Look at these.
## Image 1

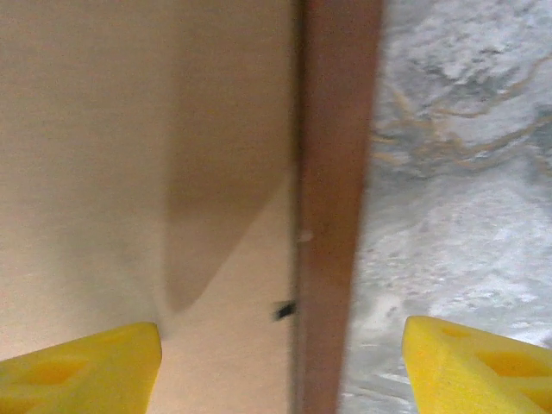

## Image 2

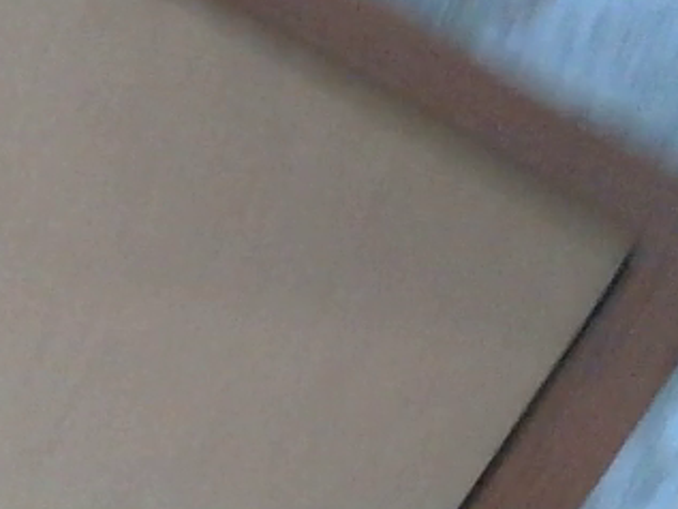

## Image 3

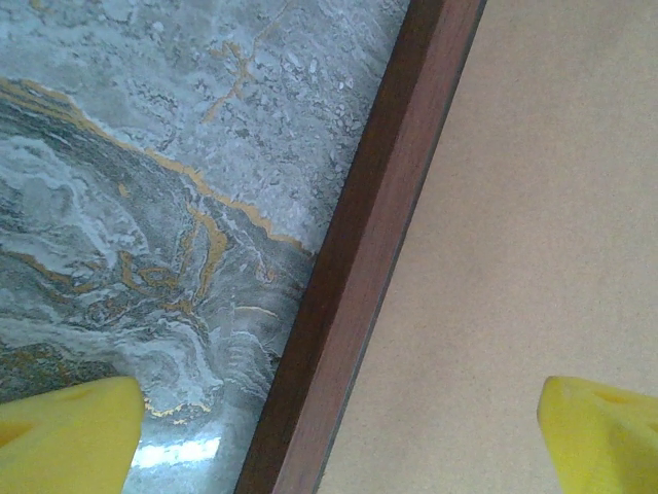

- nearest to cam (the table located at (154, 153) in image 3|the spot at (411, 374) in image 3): table located at (154, 153) in image 3
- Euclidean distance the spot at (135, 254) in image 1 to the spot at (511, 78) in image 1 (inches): 4
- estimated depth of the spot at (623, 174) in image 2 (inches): 7
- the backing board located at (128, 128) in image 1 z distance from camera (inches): 3
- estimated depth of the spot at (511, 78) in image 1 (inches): 4
